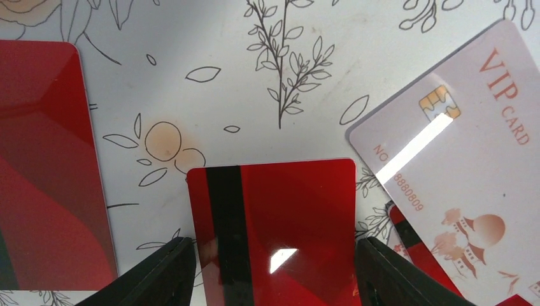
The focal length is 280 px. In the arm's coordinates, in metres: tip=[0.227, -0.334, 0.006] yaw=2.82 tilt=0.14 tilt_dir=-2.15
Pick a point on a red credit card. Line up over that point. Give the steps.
Red credit card: pixel (422, 258)
Where the gripper would land: (276, 250)
Offset right in the image ≈ 0.052 m
Offset up in the image ≈ -0.004 m
Image right, in the arm's axes = (cos(yaw), sin(yaw)) = (cos(2.82), sin(2.82)) = (-0.949, 0.316)
Image up, in the arm's axes = (-sin(yaw), cos(yaw)) = (-0.316, -0.949)
Move = offset right · image right + offset up · image up = 0.052 · (-0.949, 0.316) + (-0.004) · (-0.316, -0.949) = (-0.048, 0.020) m
New position = tip + move = (0.227, -0.334) + (-0.048, 0.020) = (0.179, -0.314) m
Distance to move = √((-0.048)² + 0.020²) = 0.052 m
Lined up to begin with (within 0.02 m)? 0.052 ≥ 0.02, so no
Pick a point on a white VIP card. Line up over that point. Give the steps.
White VIP card: pixel (447, 141)
Where the gripper would land: (276, 250)
Offset right in the image ≈ 0.053 m
Offset up in the image ≈ 0.039 m
Image right, in the arm's axes = (cos(yaw), sin(yaw)) = (cos(2.82), sin(2.82)) = (-0.949, 0.316)
Image up, in the arm's axes = (-sin(yaw), cos(yaw)) = (-0.316, -0.949)
Move = offset right · image right + offset up · image up = 0.053 · (-0.949, 0.316) + 0.039 · (-0.316, -0.949) = (-0.063, -0.020) m
New position = tip + move = (0.227, -0.334) + (-0.063, -0.020) = (0.164, -0.354) m
Distance to move = √((-0.063)² + (-0.020)²) = 0.066 m
Lined up to begin with (within 0.02 m)? 0.066 ≥ 0.02, so no
